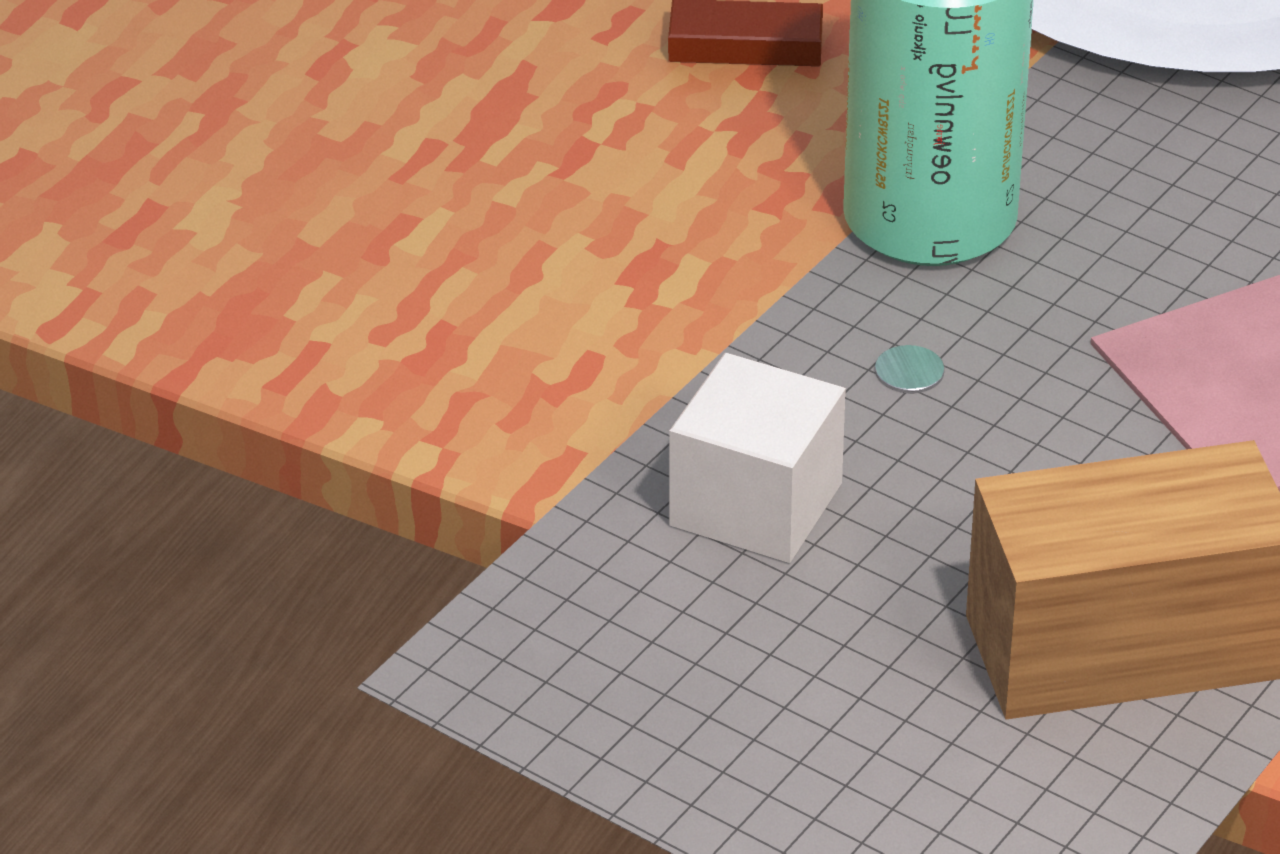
So how far away from us is the cube at (756,457) in this picture? -> About 122 cm.
Answer this for the image: the spot at (1238,651) closer to the camera than the spot at (843,191)? Write 1 for yes and 0 for no. -> 1
Does the camera see the block at (745,32) at a greater distance than the spot at (1147,509)? Write 1 for yes and 0 for no. -> 1
Give an estimate of the distance between the block at (745,32) and the spot at (405,352). -> About 22 cm.
Estimate the camera's range to the coin at (909,369). -> About 132 cm.
In this picture, how far from the camera is the spot at (1093,0)? -> About 149 cm.
